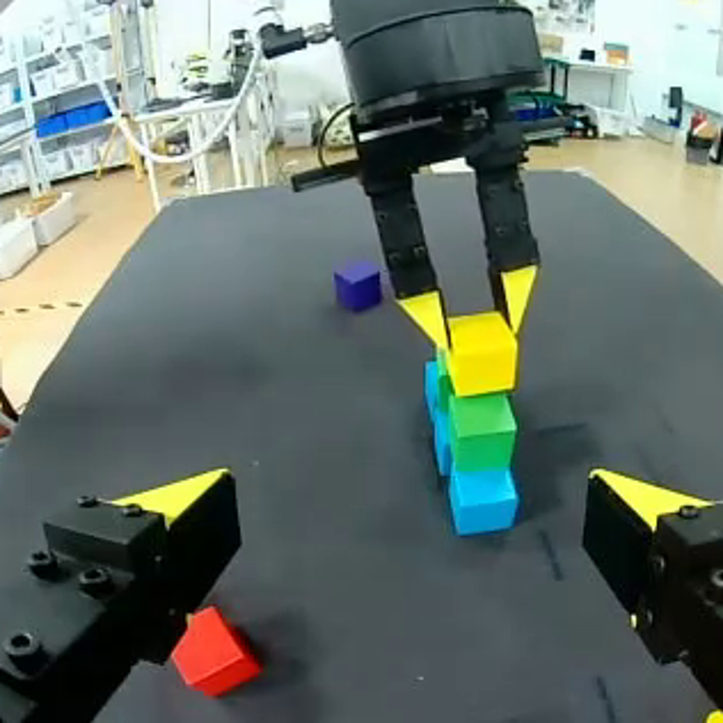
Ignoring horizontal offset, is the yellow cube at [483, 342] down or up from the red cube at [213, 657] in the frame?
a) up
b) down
a

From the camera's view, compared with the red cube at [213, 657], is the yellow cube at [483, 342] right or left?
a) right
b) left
a

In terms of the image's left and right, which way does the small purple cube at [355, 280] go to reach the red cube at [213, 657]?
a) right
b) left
b

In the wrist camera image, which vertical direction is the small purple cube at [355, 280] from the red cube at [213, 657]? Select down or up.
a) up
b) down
a

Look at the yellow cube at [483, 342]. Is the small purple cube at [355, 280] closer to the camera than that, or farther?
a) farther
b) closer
a

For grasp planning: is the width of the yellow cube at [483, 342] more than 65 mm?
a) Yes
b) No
b

